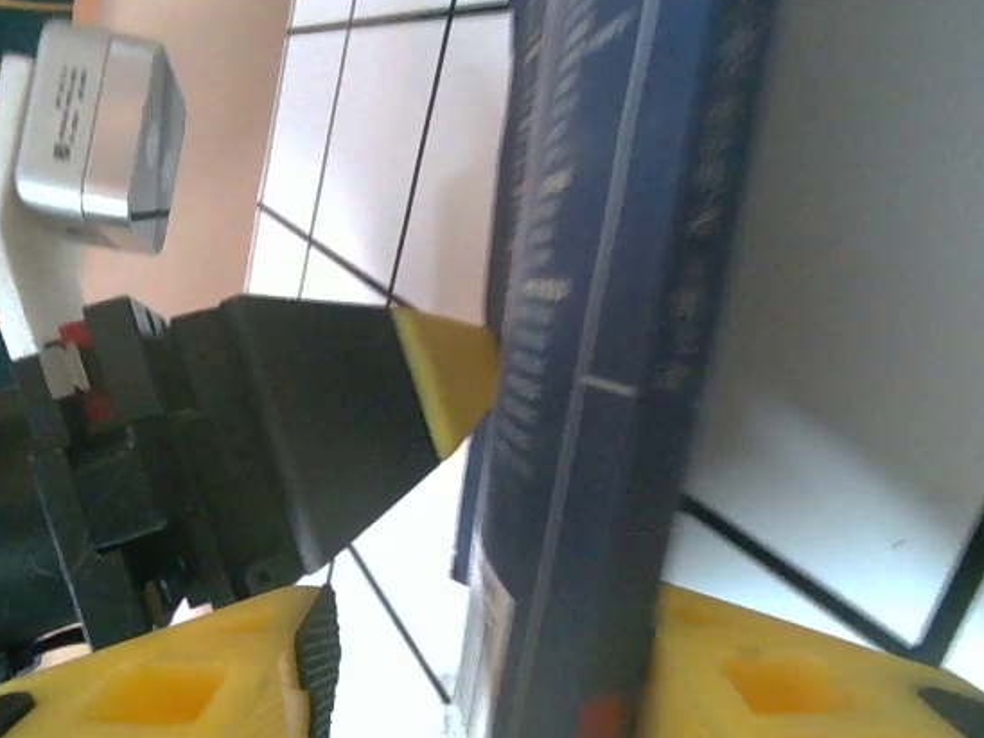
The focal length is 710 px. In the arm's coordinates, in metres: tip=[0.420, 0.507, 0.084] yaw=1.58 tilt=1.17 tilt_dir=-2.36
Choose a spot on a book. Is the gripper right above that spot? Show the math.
Book: at (564, 683)
Where the gripper would land: (774, 594)
Error right in the image: about 0.022 m, ignoring height (the point only appears left of the landing spot because of the viewpoint)
Error up in the image: about -0.004 m
Image right, in the arm's axes = (cos(yaw), sin(yaw)) = (cos(1.58), sin(1.58)) = (-0.009, 1.000)
Image up, in the arm's axes = (-sin(yaw), cos(yaw)) = (-1.000, -0.009)
Move = error right * image right + error up * image up = 0.022 * (-0.009, 1.000) + (-0.004) * (-1.000, -0.009) = (0.004, 0.022) m
Goal = tip + move = (0.420, 0.507) + (0.004, 0.022) = (0.424, 0.529) m
Length of the move = sqrt(0.004^2 + 0.022^2) = 0.022 m
Lined up (within 0.02 m)? 0.022 >= 0.02, so no
